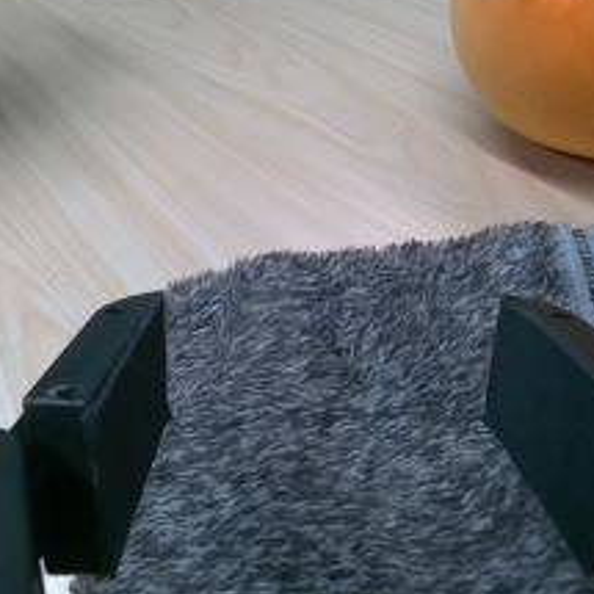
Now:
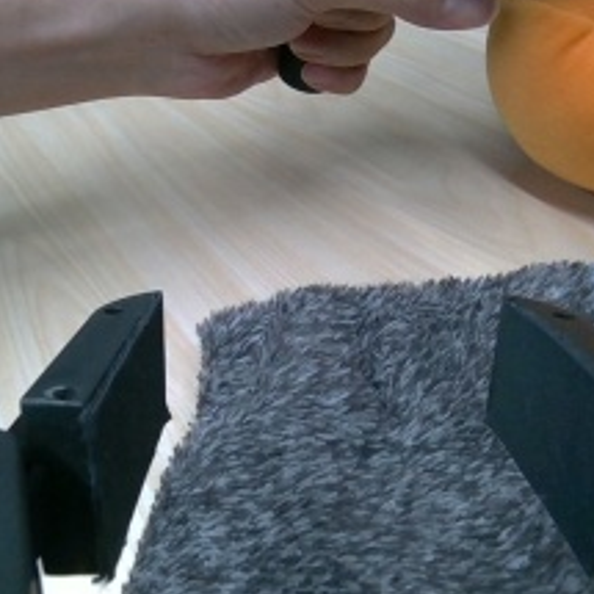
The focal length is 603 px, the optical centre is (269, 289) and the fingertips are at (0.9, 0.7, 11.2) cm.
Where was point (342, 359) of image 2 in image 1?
[302, 326]
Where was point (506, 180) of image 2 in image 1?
[469, 142]
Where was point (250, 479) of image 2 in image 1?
[206, 451]
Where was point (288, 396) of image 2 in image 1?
[245, 365]
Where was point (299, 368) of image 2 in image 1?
[257, 336]
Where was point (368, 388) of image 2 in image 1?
[329, 354]
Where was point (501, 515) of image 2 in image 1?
[464, 478]
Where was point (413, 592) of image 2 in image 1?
[374, 559]
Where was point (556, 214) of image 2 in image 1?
[519, 175]
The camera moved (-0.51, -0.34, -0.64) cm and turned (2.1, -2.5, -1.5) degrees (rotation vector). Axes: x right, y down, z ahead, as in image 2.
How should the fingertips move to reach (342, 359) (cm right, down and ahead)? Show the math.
Match in image 1: (302, 326)
Lens distortion: small
Without the rotation = (302, 326) rotated by (-2.1, 2.5, 1.5) degrees = (327, 350)
Disparity in x = 327 − 342 = -15 px
Pixels from centre = 327 − 269 = 58 px
Depth = (focal length × move right − pixels from centre × move ahead) / disparity = (603 × (-0.51) − 58 × (-0.64)) / (-15) = (-307.53 − (-37.12)) / (-15) = -270.41 / (-15) = 18.0 cm
Right of the camera = (x − centre x) × depth / focal length = (342 − 269) × 18.0 / 603 = 2.2 cm
Down from the camera = (y − centre y) × depth / focal length = (359 − 289) × 18.0 / 603 = 2.1 cm
From the fingertips = (right, down, depth) − fingertips = (2.2, 2.1, 18.0) − (0.9, 0.7, 11.2) = (1.3, 1.4, 6.8) cm
Would the fingertips close on that exact spot? no
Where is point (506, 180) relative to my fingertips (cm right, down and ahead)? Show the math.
Match in image 1: (469, 142)
Lens distortion: small
Without the rotation = (469, 142) rotated by (-2.1, 2.5, 1.5) degrees = (500, 169)
Disparity in y = 169 − 180 = -11 px
Pixels from centre = 169 − 289 = -120 px
Depth = (focal length × move down − pixels from centre × move ahead) / disparity = (603 × (-0.34) − (-120) × (-0.64)) / (-11) = (-205.02 − 76.8) / (-11) = -281.82 / (-11) = 25.6 cm
Right of the camera = (x − centre x) × depth / focal length = (506 − 269) × 25.6 / 603 = 10.1 cm
Down from the camera = (y − centre y) × depth / focal length = (180 − 289) × 25.6 / 603 = -4.6 cm
From the fingertips = (right, down, depth) − fingertips = (10.1, -4.6, 25.6) − (0.9, 0.7, 11.2) = (9.2, -5.3, 14.4) cm
Would the fingertips close on that exact spot? no
